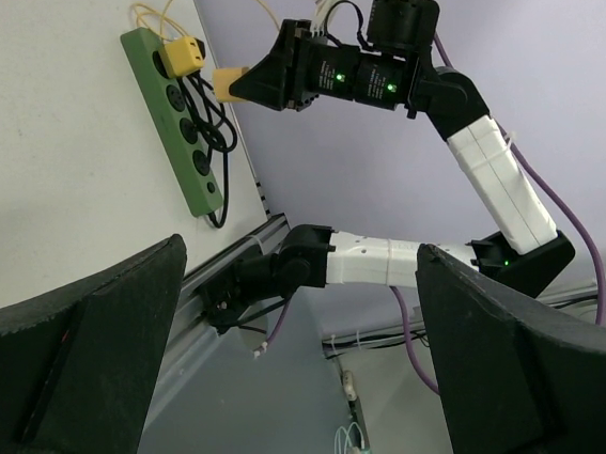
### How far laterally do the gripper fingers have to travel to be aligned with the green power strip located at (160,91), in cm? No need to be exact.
19 centimetres left.

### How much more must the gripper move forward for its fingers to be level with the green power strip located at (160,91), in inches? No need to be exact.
~14 inches.

